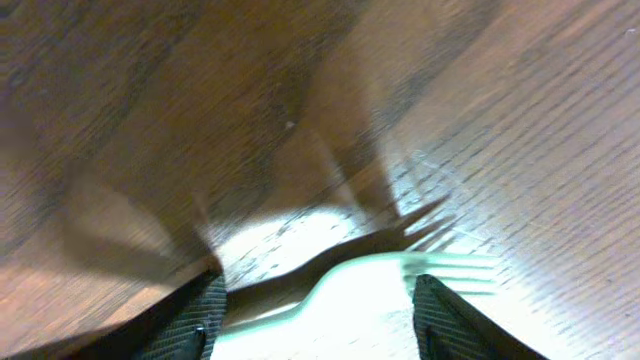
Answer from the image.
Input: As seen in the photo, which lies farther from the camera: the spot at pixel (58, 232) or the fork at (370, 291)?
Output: My answer is the fork at (370, 291).
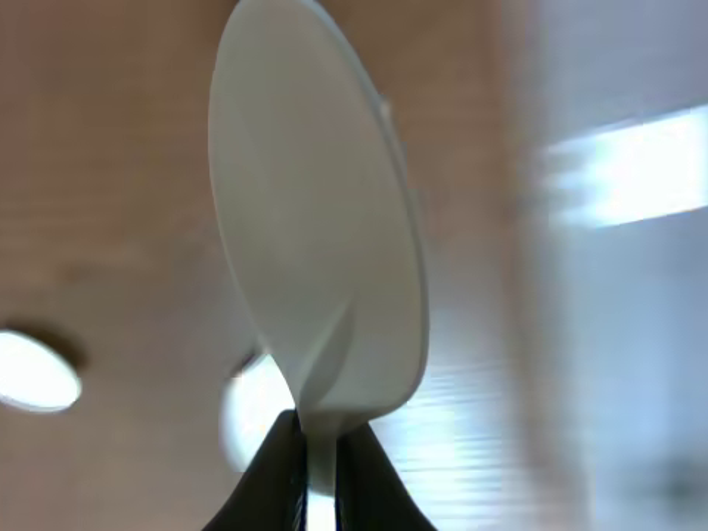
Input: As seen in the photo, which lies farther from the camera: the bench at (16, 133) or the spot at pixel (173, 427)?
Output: My answer is the spot at pixel (173, 427).
